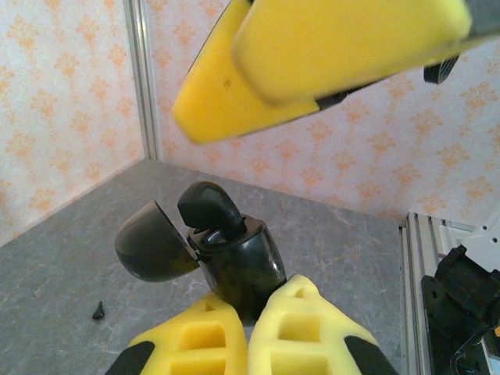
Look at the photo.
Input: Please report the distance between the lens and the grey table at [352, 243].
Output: Its depth is about 630 millimetres.
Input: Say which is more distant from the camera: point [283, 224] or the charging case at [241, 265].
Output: I think point [283, 224].
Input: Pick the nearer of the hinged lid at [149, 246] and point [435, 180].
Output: Looks like the hinged lid at [149, 246].
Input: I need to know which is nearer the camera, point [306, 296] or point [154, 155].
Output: The closer one is point [306, 296].
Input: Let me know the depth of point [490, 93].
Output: Roughly 570 millimetres.
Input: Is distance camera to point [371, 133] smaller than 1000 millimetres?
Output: yes
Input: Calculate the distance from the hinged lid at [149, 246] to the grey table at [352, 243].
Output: Around 610 millimetres, point to point.
